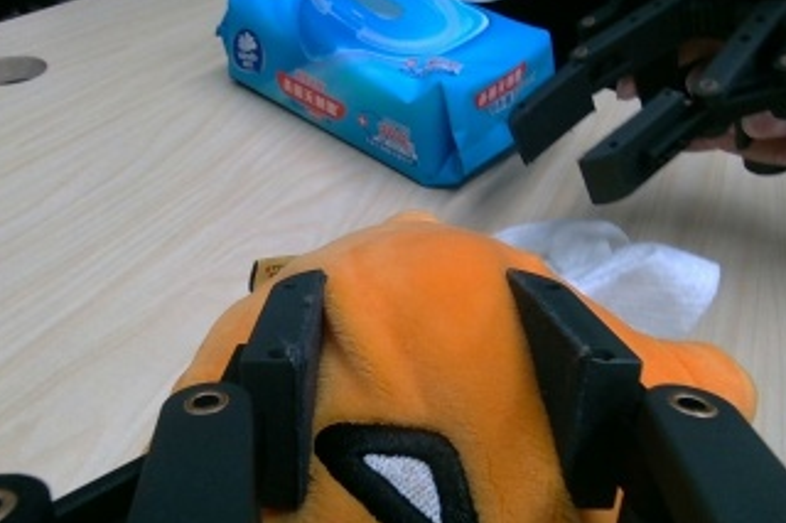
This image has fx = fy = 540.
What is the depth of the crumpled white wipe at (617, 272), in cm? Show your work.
Actual size: about 9.4 cm
Opposite edges: (505, 231), (708, 306)
Size in pixels = sqrt((708 - 505)^2 + (306 - 231)^2) = 216 px
Depth = focal length * actual size / size in pixels = 540 * 9.4 / 216 = 23.5 cm
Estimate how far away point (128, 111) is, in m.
0.35
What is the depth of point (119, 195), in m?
0.29
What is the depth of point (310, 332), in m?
0.08
